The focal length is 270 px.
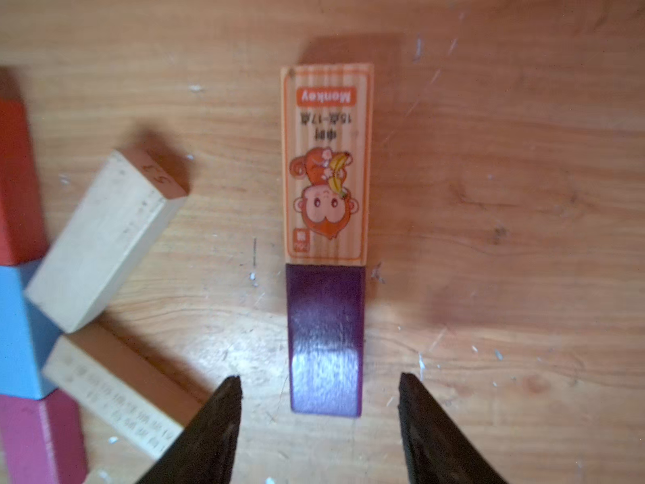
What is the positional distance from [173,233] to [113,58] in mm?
65

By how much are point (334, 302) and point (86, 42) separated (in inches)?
5.12

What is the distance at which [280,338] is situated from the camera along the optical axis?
121 mm

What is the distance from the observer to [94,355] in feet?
0.388

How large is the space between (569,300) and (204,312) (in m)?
0.148

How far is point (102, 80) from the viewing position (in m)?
0.103

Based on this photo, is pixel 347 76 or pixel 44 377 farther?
pixel 44 377

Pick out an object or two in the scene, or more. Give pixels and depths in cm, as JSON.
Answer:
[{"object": "purple block", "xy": [325, 335], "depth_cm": 9.9}, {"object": "orange monkey-print block", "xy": [326, 163], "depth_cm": 8.7}]

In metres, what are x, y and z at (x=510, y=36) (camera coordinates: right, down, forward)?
(0.060, -0.061, 0.085)

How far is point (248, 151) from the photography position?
10.3 centimetres

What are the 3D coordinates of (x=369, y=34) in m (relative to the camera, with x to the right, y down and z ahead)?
(0.016, -0.065, 0.090)

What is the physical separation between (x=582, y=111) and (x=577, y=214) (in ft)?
0.105

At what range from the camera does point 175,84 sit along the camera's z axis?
10.0 centimetres

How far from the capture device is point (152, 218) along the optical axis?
0.325 feet

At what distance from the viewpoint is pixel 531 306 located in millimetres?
105

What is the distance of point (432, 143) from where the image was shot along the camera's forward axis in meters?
0.095

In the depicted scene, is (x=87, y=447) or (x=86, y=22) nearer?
(x=86, y=22)
